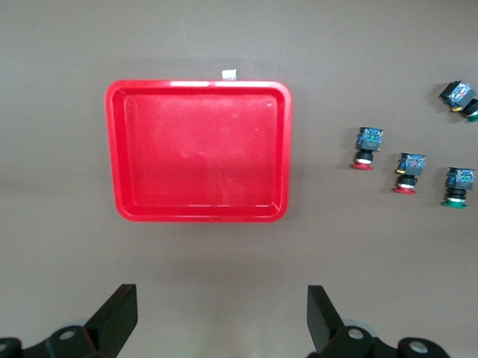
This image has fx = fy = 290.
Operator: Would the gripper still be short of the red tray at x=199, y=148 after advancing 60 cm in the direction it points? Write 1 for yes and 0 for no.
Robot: 0
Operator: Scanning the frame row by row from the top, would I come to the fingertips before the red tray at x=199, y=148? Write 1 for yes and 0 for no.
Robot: 0
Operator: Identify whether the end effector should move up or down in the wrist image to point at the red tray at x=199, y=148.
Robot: up
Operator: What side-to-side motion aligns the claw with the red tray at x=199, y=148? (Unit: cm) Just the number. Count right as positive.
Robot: -7.0
